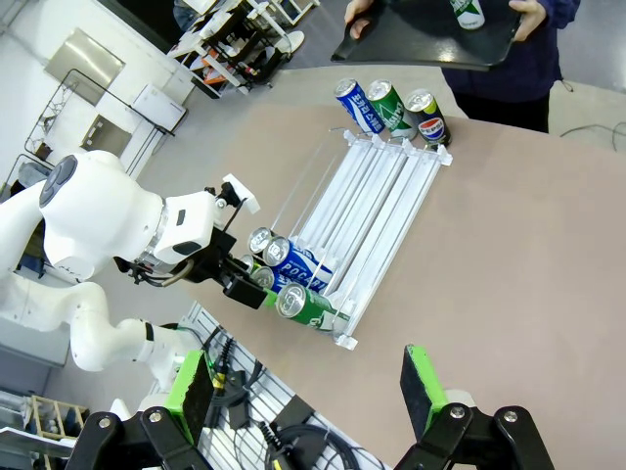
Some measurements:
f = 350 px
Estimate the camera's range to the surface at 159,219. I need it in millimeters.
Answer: 375 millimeters from the camera.
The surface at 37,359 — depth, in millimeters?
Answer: Looks like 3534 millimeters.
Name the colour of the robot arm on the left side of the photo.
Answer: White
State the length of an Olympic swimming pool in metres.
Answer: 50 metres
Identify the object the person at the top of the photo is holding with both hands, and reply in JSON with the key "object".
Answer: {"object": "tray"}
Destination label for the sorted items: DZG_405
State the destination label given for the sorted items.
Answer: The destination label for the sorted items is DZG_405.
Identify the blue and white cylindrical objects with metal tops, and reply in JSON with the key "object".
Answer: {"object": "drink cans"}
